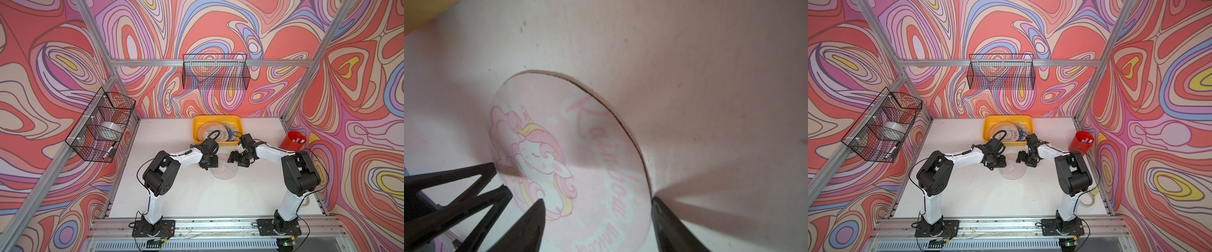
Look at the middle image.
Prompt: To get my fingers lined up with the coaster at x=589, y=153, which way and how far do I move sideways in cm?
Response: Left 1.0 cm.

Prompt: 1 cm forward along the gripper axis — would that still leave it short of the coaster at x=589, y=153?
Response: Yes.

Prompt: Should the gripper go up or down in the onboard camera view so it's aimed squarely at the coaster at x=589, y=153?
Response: Up.

